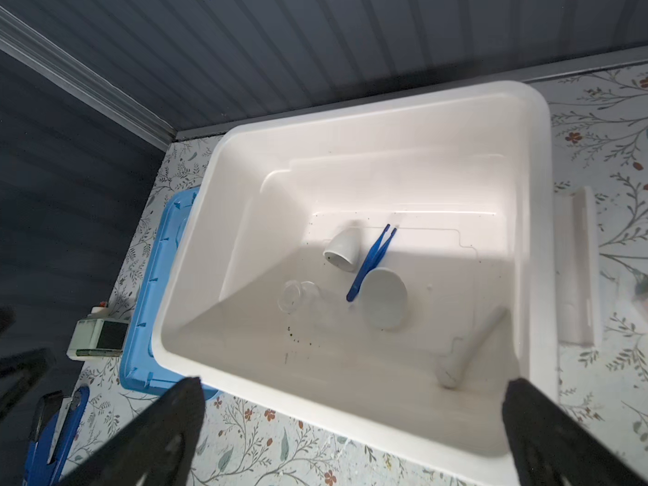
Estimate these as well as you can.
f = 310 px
How far is the fingertip position from the small white dish near column 384, row 292 in centimeters? Digits only.
30.2
